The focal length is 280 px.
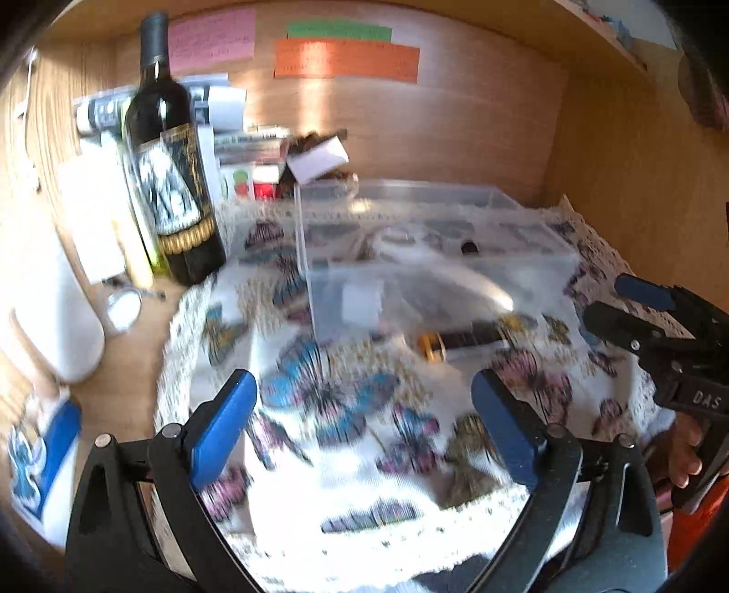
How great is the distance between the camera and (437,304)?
21.2 cm

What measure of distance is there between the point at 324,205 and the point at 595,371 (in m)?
0.354

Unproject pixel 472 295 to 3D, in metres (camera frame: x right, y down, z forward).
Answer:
(0.087, 0.000, 0.216)

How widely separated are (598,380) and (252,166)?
42.2 cm

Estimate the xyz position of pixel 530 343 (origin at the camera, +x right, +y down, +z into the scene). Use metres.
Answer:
(0.152, 0.044, 0.224)

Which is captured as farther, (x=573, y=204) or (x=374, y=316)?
(x=573, y=204)

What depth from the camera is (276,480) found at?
131 millimetres

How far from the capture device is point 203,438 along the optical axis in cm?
6.4

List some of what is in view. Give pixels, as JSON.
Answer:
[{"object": "small glass", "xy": [125, 309]}, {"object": "white container", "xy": [54, 309]}]

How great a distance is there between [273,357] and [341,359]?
5.1cm

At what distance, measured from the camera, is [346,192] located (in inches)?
12.11

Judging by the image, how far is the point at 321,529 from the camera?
0.111 metres

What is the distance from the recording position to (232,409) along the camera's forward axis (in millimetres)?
84

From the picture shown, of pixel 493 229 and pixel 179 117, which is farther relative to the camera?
pixel 493 229

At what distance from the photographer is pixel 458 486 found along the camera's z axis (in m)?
0.134

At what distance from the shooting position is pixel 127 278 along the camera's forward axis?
0.255 metres

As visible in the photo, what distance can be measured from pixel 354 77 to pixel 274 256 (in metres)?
0.279

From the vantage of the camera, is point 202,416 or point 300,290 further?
point 300,290
